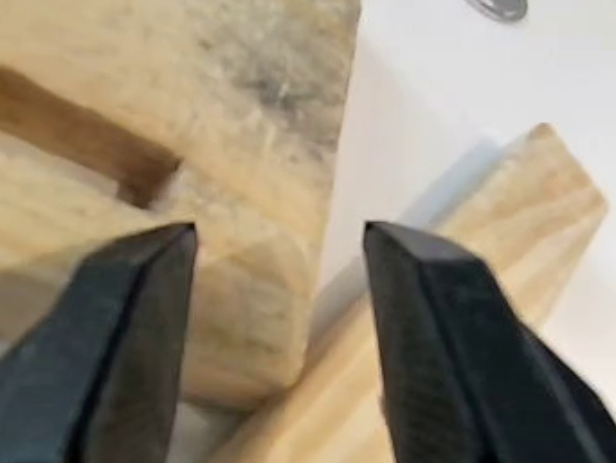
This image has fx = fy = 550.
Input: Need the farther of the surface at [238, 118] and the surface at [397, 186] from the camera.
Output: Looks like the surface at [397, 186].
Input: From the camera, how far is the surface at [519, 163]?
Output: 0.177m or so.
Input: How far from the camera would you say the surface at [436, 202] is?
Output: 0.171m.
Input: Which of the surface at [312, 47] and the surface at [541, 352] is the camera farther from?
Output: It would be the surface at [312, 47].
